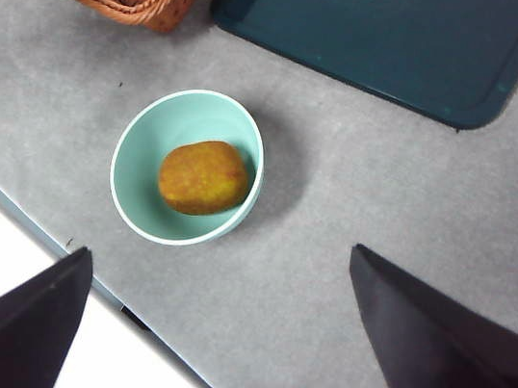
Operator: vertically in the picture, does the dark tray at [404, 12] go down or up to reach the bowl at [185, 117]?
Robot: down
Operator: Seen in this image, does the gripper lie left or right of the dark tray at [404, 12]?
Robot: left
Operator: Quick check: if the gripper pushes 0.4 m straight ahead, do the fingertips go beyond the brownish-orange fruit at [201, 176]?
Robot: yes
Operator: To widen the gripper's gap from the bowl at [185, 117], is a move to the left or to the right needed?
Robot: right
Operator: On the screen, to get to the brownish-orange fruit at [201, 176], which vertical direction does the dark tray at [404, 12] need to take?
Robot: down
